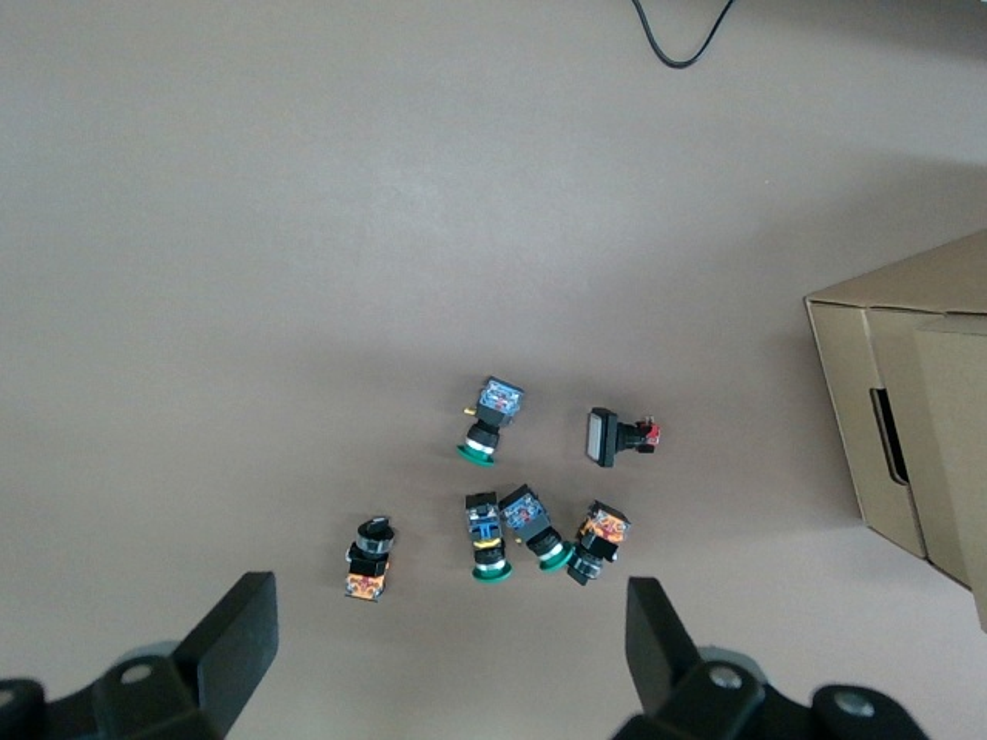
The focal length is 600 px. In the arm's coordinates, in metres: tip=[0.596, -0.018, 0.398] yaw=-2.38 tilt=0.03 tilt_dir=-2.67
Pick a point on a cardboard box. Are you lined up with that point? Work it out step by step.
Cardboard box: pixel (899, 330)
Going straight down, the gripper lands at: (467, 382)
Gap right in the image: about 0.323 m
Gap up in the image: about 0.051 m
Image right, in the arm's axes = (cos(yaw), sin(yaw)) = (cos(-2.38), sin(-2.38)) = (-0.724, -0.690)
Image up, in the arm's axes = (-sin(yaw), cos(yaw)) = (0.690, -0.724)
Move = gap right * image right + gap up * image up = 0.323 * (-0.724, -0.690) + 0.051 * (0.690, -0.724) = (-0.199, -0.260) m
Target = tip + move = (0.596, -0.018) + (-0.199, -0.260) = (0.397, -0.278) m
Distance to move = sqrt((-0.199)^2 + (-0.260)^2) = 0.327 m
Lined up (within 0.02 m)? 0.327 >= 0.02, so no
